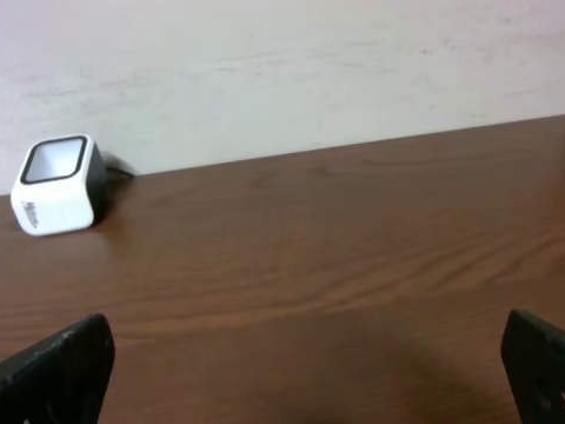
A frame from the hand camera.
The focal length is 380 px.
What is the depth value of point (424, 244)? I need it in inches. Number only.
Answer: 14.8
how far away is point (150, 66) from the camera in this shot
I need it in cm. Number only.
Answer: 53.4
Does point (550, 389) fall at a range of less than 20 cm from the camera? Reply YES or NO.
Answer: YES
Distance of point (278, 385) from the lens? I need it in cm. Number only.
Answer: 26.6
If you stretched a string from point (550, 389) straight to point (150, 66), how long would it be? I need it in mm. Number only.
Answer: 568
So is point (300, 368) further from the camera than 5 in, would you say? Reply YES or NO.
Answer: YES
